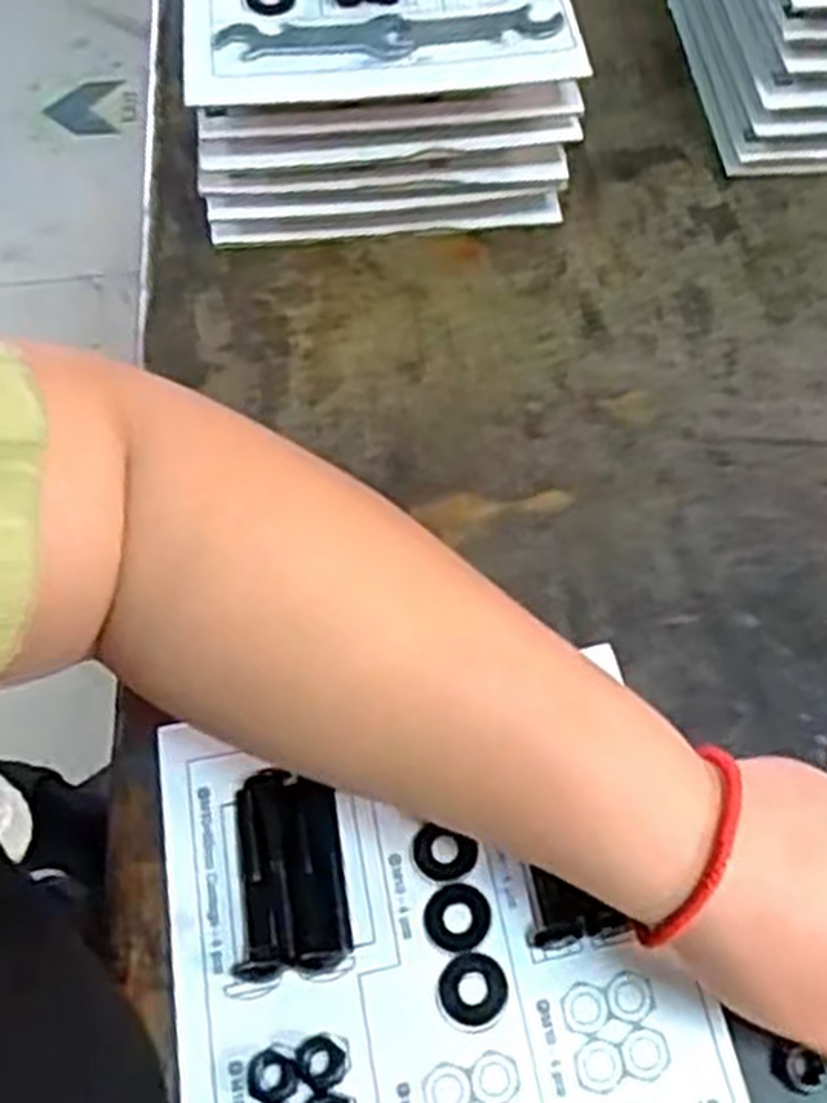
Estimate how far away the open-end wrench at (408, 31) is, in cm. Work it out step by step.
Edge pixels: (210, 42), (563, 24)
Physical span parallel to the image plane ~ 17.2 cm
Span in pixels = sqrt((563 - 210)**2 + (42 - 24)**2) = 353 px
Focal length ~ 1070 px
Depth = focal length * physical span / span in pixels = 1070 * 17.2 / 353 = 52.1 cm
